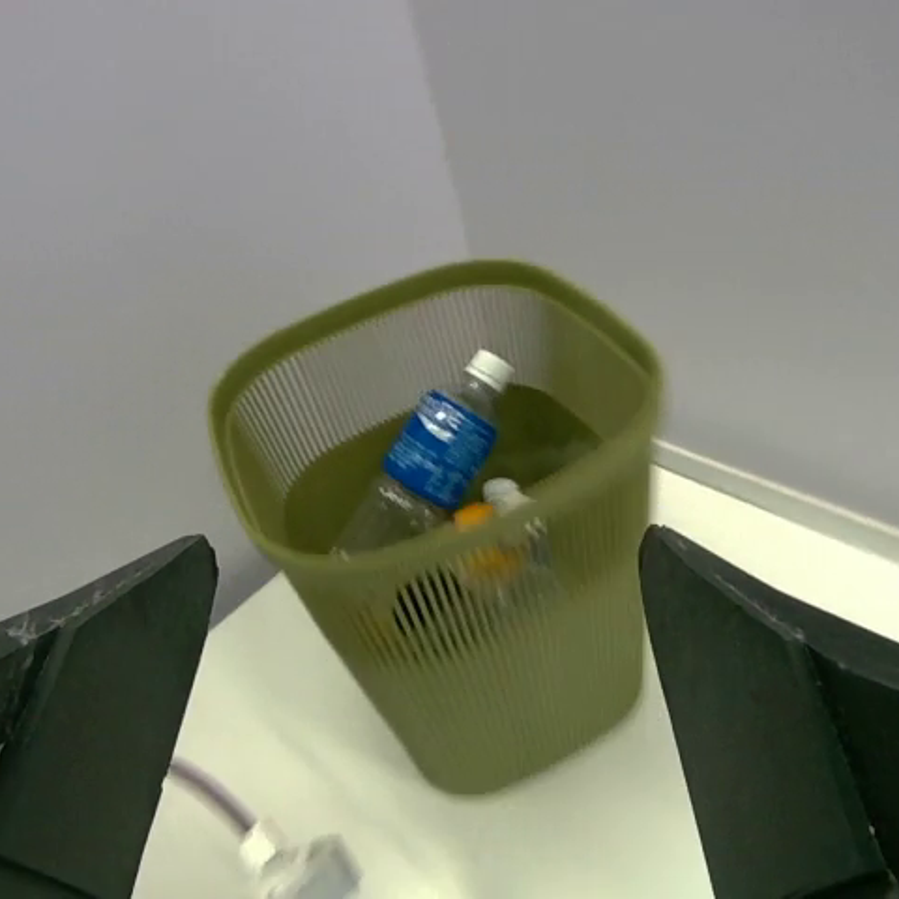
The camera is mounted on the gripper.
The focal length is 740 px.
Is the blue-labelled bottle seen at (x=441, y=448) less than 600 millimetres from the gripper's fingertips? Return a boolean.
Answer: True
